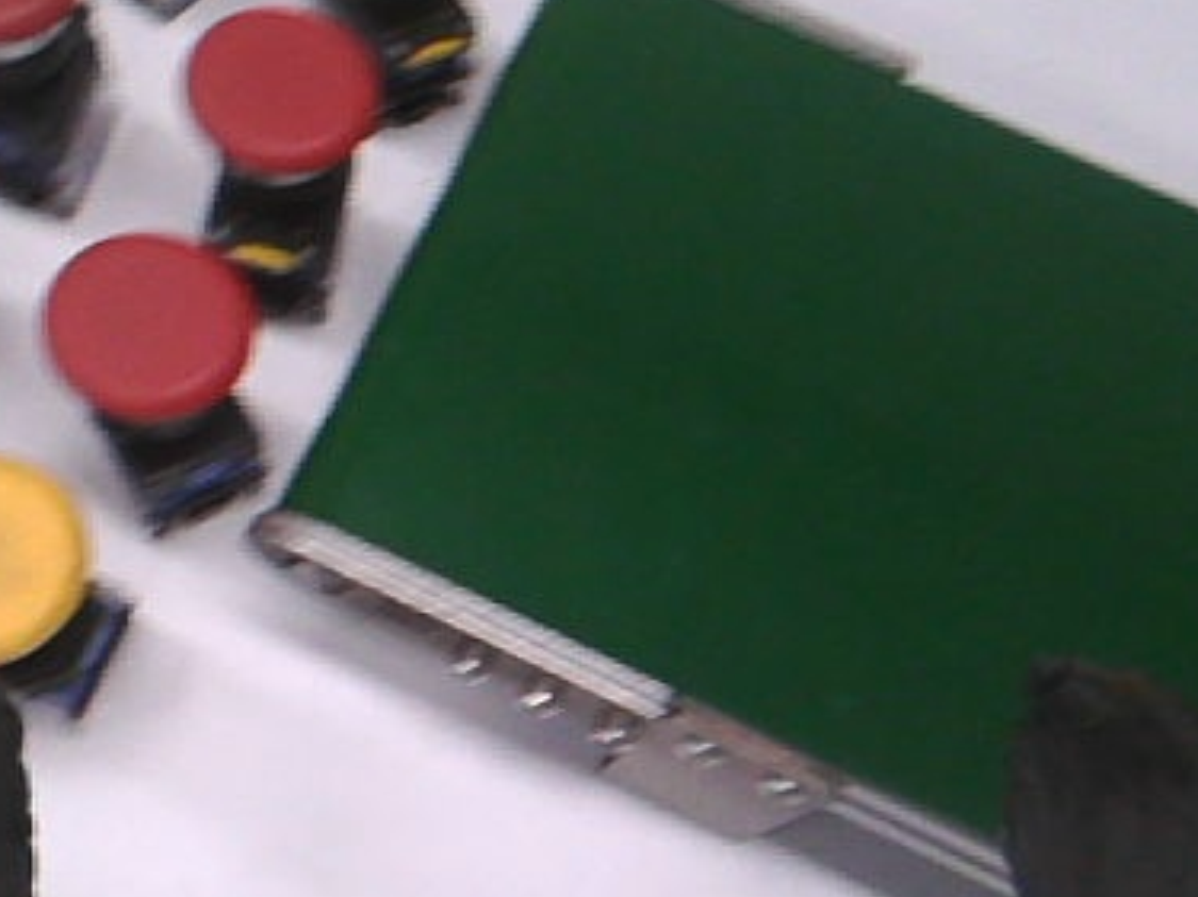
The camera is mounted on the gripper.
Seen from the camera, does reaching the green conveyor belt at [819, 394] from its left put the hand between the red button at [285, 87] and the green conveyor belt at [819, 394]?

yes

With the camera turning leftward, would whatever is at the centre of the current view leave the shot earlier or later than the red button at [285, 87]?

earlier

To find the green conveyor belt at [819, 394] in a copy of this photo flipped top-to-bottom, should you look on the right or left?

right

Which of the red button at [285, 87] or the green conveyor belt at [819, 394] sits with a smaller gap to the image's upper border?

the red button

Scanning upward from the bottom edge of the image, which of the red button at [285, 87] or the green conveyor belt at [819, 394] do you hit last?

the red button

